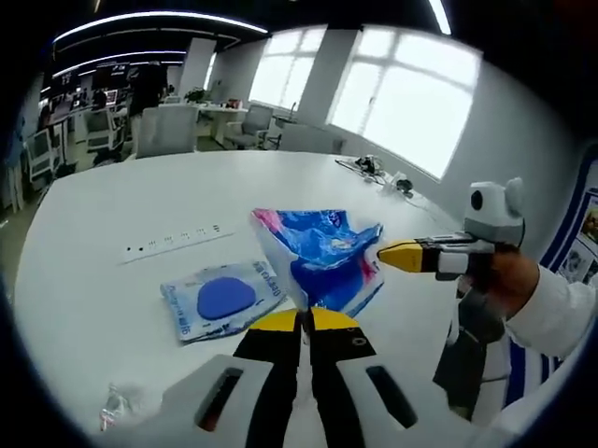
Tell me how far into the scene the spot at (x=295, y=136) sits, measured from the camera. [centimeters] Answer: Close to 151.6 centimeters.
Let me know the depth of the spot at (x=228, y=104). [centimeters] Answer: The depth is 286.5 centimeters.
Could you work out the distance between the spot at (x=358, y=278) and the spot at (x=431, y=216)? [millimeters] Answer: Approximately 1241 millimeters.
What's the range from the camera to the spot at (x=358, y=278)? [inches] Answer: It's roughly 6.4 inches from the lens.
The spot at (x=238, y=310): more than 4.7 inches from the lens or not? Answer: Yes
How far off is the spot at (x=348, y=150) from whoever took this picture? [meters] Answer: It's roughly 2.421 meters from the lens.
